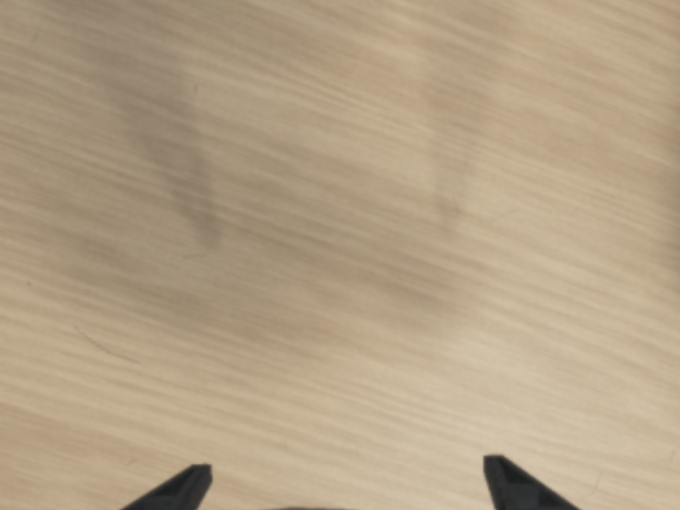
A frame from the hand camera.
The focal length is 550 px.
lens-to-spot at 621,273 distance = 153 millimeters.
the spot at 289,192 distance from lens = 155 millimeters.
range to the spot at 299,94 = 151 millimeters.
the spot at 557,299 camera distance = 155 millimeters.
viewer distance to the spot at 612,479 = 163 millimeters.
